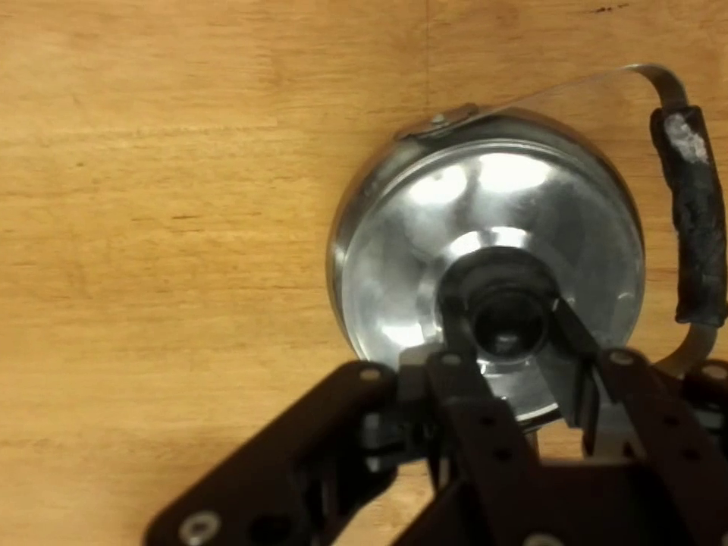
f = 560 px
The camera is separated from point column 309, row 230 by 10.1 inches.
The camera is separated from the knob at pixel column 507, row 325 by 6.2 inches.
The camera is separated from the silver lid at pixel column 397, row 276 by 6.9 inches.
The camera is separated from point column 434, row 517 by 3.3 inches.
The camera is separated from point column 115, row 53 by 9.4 inches.
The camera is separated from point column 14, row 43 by 9.5 inches.
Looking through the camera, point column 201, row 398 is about 11.4 inches away.
